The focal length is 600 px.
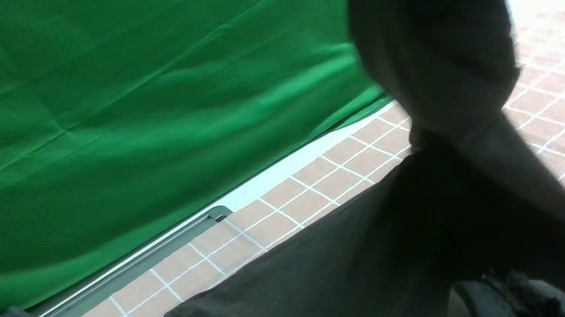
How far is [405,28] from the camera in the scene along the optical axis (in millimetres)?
398

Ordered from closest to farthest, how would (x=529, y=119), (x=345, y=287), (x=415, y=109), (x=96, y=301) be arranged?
(x=415, y=109), (x=345, y=287), (x=96, y=301), (x=529, y=119)

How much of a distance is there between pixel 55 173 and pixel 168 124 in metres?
0.122

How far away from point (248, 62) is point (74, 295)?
0.306 m

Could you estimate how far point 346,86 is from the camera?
752 millimetres

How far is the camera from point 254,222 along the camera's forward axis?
64.2 cm

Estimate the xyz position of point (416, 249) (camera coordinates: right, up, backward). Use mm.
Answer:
(120, -82, -539)

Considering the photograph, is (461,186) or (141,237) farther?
(141,237)

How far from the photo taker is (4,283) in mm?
570

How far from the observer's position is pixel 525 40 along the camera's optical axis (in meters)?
0.826

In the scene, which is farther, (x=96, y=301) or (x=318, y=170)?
(x=318, y=170)

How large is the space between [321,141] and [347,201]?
123 mm

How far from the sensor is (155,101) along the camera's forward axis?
0.605 metres

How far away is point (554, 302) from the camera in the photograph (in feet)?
0.348

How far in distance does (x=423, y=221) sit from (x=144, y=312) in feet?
0.908

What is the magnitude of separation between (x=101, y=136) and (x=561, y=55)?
0.574 m

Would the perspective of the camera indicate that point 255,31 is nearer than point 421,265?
No

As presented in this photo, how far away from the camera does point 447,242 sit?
53.7 centimetres

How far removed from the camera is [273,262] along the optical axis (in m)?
0.568

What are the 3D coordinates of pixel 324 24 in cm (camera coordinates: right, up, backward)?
(4.8, 15.6, -70.4)

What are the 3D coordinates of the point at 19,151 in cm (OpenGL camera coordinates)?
(-23.7, 0.6, -54.0)

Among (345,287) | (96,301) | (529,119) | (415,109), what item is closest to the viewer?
(415,109)

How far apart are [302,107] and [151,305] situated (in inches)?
11.56
